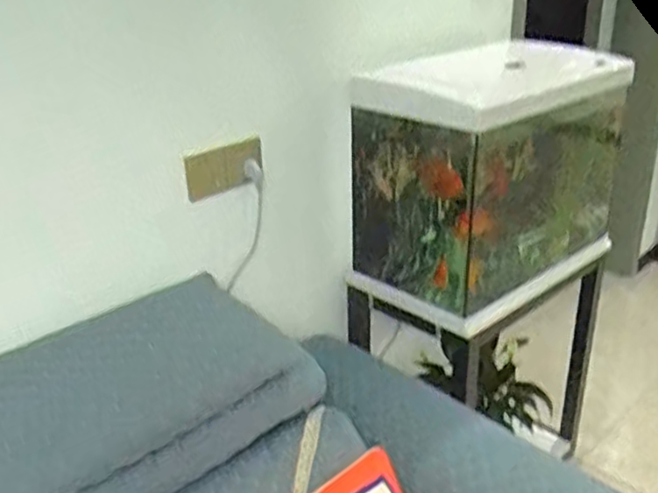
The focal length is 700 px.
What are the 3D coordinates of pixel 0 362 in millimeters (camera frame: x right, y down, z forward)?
(-468, 166, 995)

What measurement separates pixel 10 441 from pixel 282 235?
2.236 ft

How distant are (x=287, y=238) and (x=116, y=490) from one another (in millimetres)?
631

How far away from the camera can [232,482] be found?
1079mm

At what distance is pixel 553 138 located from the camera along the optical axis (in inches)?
57.31

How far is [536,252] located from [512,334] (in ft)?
1.036

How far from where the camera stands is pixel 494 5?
181.4cm

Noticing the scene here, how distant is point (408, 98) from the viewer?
1471 mm

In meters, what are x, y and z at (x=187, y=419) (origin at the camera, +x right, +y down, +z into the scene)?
(-0.210, 0.257, 1.032)

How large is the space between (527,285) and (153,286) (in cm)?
78.3

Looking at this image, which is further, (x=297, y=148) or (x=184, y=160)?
(x=297, y=148)

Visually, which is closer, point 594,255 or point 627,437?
point 594,255

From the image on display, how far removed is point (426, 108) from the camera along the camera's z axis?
1489 millimetres

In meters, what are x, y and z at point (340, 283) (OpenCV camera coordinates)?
(0.025, 0.082, 1.557)

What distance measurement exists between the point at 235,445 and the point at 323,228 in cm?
53.7

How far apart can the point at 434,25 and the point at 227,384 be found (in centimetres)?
109.3

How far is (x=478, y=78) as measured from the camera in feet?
4.992

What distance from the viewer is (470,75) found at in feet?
4.977

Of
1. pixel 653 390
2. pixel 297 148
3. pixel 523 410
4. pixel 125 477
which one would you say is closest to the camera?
pixel 125 477

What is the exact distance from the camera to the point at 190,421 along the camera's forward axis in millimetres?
1037

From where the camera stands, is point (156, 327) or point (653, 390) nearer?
point (156, 327)

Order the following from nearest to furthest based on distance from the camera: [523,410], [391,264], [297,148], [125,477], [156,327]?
[125,477]
[156,327]
[297,148]
[391,264]
[523,410]

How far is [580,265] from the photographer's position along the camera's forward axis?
1598 millimetres
